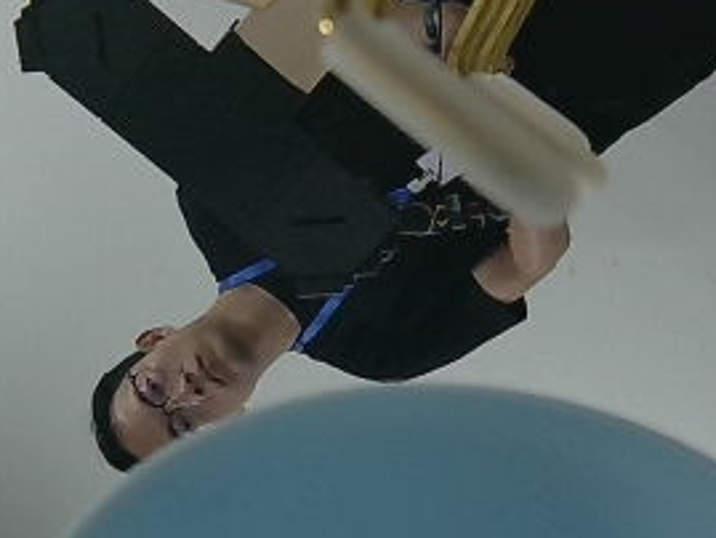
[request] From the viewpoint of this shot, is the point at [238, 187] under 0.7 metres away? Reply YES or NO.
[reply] NO
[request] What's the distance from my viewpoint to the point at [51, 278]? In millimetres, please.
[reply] about 2559 millimetres
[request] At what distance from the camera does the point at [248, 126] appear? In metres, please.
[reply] about 1.209 metres
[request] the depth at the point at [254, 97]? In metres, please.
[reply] about 1.204 metres
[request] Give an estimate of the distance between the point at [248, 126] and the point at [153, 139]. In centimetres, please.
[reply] about 9.5 centimetres
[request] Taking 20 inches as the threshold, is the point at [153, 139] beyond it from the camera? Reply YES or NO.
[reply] YES
